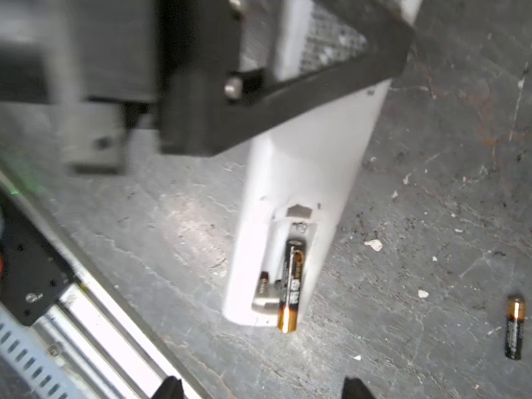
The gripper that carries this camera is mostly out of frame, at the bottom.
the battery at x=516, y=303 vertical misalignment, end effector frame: 8.0 centimetres down.
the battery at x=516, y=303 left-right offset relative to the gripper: 18.7 centimetres to the right.
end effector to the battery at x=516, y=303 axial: 12.0 centimetres.
